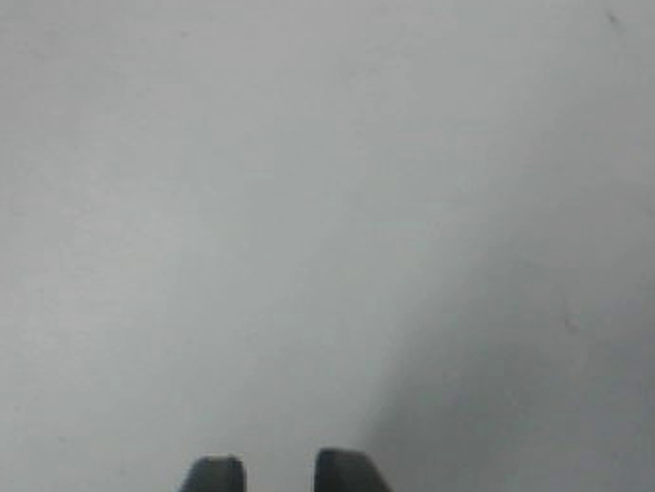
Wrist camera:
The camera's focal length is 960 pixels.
distance from the spot at (560, 324) to the spot at (167, 410) (inches)? Round it. -> 3 inches
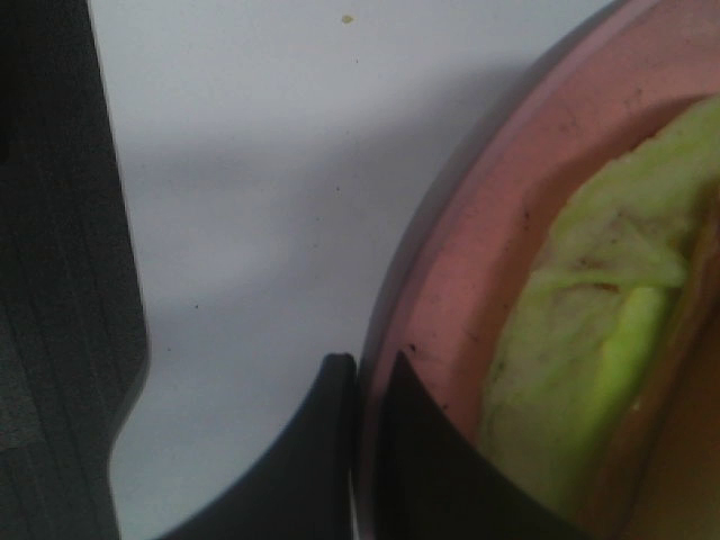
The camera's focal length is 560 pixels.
distance from the spot at (136, 140) to the spot at (68, 114) (inches)? Round it. -> 30 inches
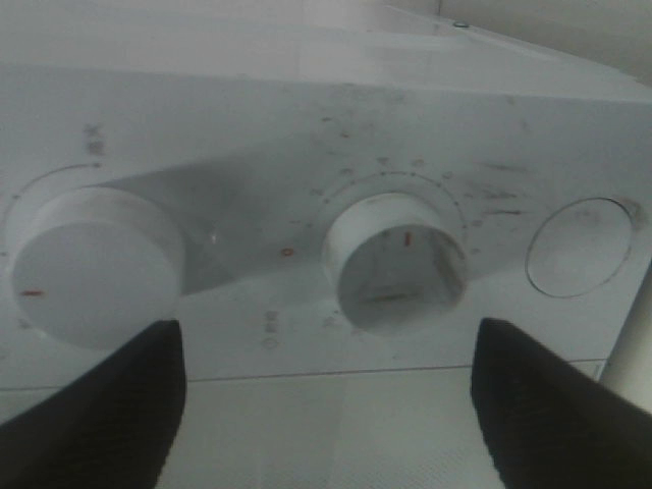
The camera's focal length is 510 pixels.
distance from the spot at (169, 360) to the spot at (277, 55) (inches)? Round it. -> 3 inches
